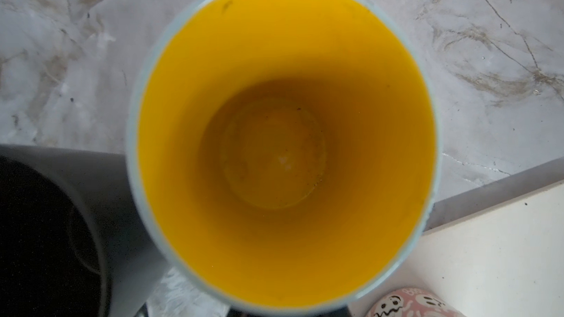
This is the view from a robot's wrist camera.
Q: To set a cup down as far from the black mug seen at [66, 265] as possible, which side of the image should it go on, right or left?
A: Right.
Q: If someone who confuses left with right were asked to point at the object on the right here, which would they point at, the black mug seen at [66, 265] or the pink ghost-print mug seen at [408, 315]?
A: The black mug.
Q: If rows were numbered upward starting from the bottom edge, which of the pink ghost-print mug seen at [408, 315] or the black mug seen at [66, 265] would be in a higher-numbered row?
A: The black mug.
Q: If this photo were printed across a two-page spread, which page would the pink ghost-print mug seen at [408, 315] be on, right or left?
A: Right.
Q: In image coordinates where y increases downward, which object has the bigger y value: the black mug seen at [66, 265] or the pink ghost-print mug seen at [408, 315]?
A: The pink ghost-print mug.
